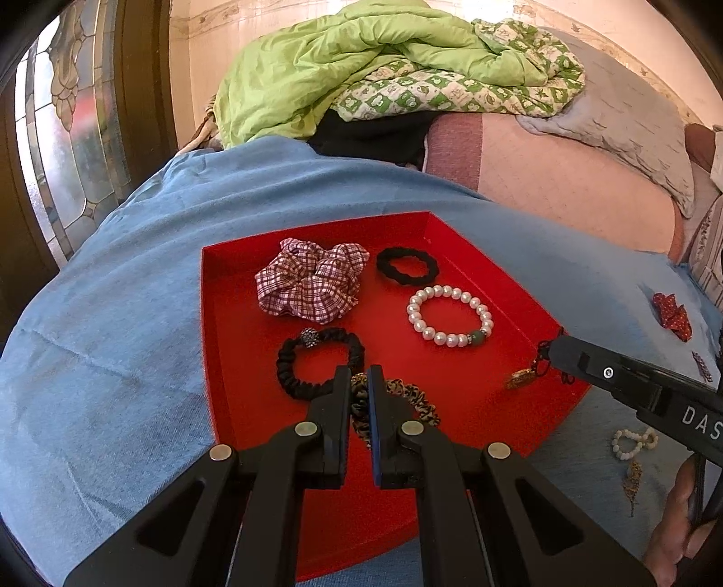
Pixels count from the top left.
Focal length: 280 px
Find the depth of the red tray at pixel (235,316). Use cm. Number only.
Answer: 19.7
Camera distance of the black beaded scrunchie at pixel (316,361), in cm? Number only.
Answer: 17.5
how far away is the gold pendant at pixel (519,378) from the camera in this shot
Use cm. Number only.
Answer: 16.2
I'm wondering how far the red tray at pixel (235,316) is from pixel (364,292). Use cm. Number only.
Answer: 10.5
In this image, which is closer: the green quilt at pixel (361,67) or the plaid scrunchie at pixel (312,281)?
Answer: plaid scrunchie
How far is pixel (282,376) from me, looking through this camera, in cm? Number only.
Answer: 15.8
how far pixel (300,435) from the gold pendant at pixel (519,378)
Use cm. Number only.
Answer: 15.4
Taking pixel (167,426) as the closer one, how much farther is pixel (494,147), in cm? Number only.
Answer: 29.7
